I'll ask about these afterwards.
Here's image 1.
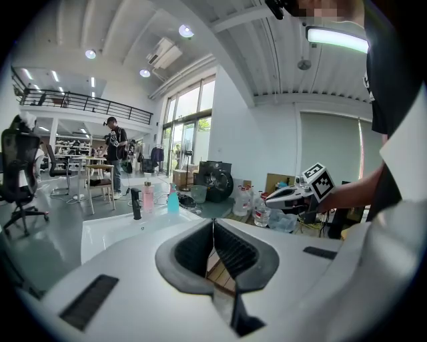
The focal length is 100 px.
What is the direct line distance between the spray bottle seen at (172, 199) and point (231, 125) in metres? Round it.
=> 2.7
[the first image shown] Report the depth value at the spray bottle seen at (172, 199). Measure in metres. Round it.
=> 0.7
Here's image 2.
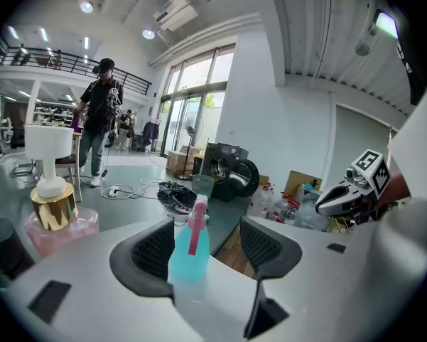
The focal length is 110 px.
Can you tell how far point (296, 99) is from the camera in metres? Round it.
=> 1.7
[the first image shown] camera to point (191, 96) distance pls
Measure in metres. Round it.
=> 4.3
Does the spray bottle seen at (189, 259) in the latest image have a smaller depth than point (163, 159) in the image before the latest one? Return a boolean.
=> true
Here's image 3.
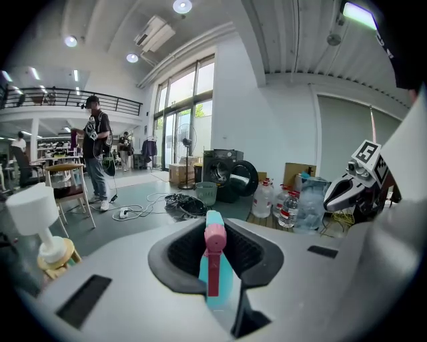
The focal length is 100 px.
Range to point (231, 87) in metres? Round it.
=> 2.2
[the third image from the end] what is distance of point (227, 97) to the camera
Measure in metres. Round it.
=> 2.9
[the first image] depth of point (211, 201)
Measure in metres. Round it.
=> 2.2
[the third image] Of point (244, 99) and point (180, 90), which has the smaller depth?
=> point (244, 99)
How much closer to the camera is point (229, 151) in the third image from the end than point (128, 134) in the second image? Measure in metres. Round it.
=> 0.9
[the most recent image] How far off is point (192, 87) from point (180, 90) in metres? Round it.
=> 0.7
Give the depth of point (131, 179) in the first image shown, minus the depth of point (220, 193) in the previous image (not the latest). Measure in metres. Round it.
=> 1.4
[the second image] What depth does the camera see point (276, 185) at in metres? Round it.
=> 2.0
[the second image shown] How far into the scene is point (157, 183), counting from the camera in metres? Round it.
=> 1.8
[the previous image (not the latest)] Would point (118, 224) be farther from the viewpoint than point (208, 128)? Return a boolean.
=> false
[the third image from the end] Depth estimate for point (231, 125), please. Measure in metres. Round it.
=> 2.8
